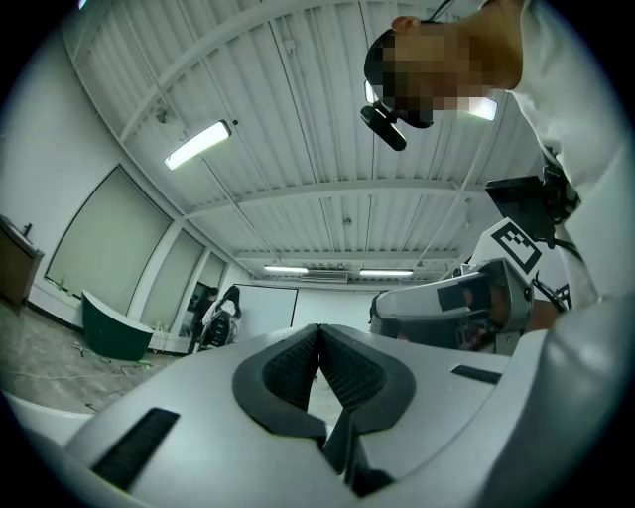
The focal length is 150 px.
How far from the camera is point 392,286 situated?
436.2 cm

